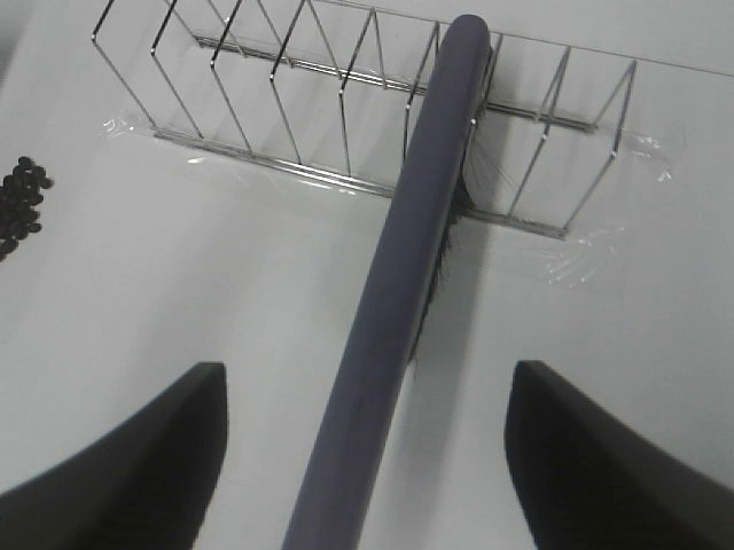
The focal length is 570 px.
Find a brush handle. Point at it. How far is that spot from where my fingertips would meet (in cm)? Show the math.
Where the fingertips would meet: at (368, 404), depth ≈ 12.0 cm
Brush handle: at (329, 512), depth ≈ 22.5 cm
Ahead = object depth - fingertip depth = 22.5 - 12.0 = 10.5 cm
Right of the fingertips ≈ -1.5 cm
Down from the fingertips ≈ 6.9 cm
Distance = √(ahead² + right² + down²) = √(10.5² + (-1.5)² + 6.9²) = 12.7 cm
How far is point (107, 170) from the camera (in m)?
0.42
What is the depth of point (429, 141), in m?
0.30
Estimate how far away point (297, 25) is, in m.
0.44
